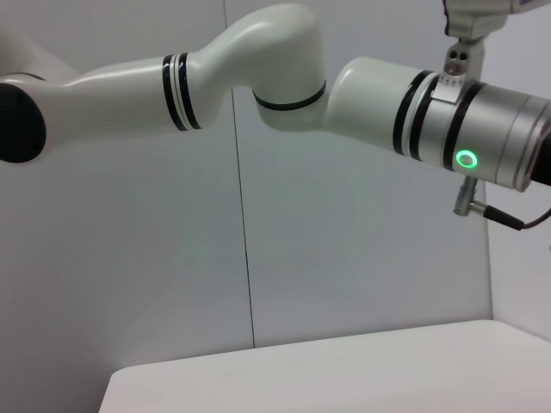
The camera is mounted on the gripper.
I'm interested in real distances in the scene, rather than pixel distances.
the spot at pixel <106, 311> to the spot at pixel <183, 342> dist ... 4.9 inches.
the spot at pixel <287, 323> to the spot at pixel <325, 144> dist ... 11.4 inches.
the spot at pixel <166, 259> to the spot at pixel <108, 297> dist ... 3.9 inches.
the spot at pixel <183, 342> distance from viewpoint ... 31.8 inches.
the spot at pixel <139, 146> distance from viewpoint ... 29.8 inches.
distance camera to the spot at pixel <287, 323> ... 32.8 inches.
